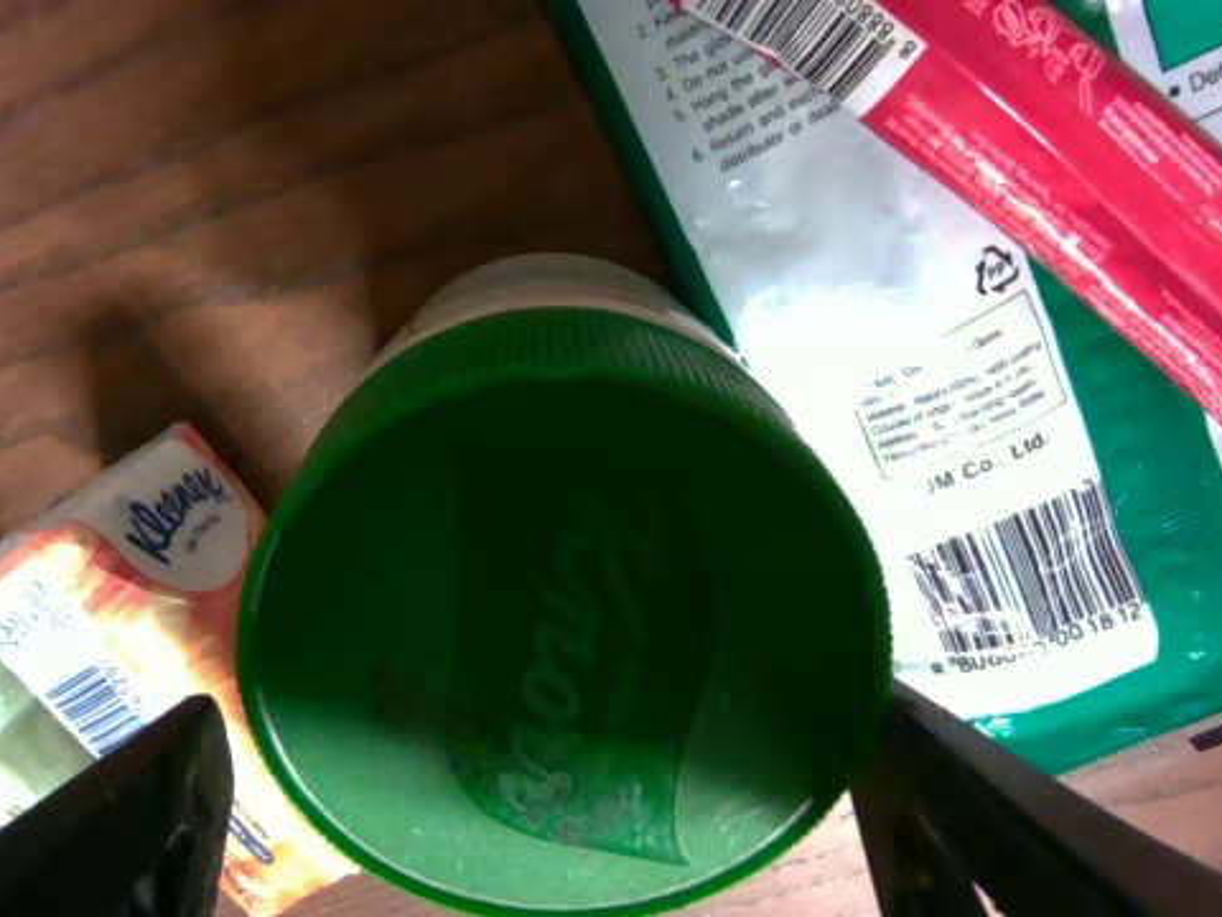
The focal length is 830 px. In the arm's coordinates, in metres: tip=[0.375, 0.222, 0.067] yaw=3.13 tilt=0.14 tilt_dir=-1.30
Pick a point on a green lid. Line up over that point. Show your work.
Green lid: pixel (563, 625)
Spot straight below the gripper: (516, 756)
Error right in the image: about 0.005 m
Error up in the image: about 0.020 m
Image right, in the arm's axes = (cos(yaw), sin(yaw)) = (cos(3.13), sin(3.13)) = (-1.000, 0.012)
Image up, in the arm's axes = (-sin(yaw), cos(yaw)) = (-0.012, -1.000)
Move = error right * image right + error up * image up = 0.005 * (-1.000, 0.012) + 0.020 * (-0.012, -1.000) = (-0.005, -0.020) m
New position = tip + move = (0.375, 0.222) + (-0.005, -0.020) = (0.370, 0.202) m
Length of the move = sqrt((-0.005)^2 + (-0.020)^2) = 0.021 m
Lined up already (within 0.02 m)? 0.021 >= 0.02, so no
